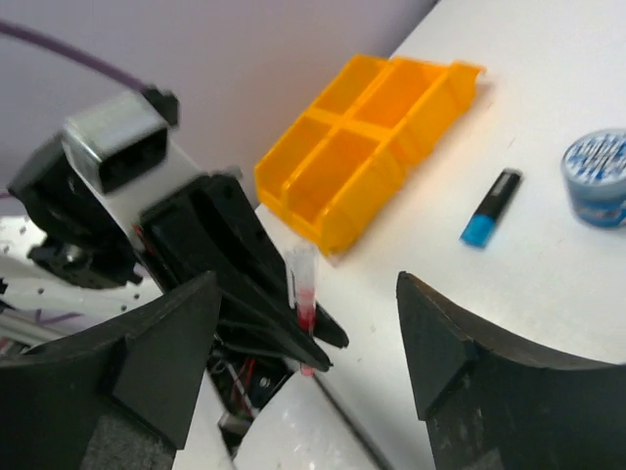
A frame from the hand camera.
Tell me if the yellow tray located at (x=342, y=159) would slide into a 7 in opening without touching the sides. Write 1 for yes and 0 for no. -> 0
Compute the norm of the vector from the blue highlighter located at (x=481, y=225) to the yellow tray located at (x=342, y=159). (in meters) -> 0.261
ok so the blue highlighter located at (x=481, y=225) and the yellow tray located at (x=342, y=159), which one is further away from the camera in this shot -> yellow tray
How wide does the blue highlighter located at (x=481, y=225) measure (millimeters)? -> 26
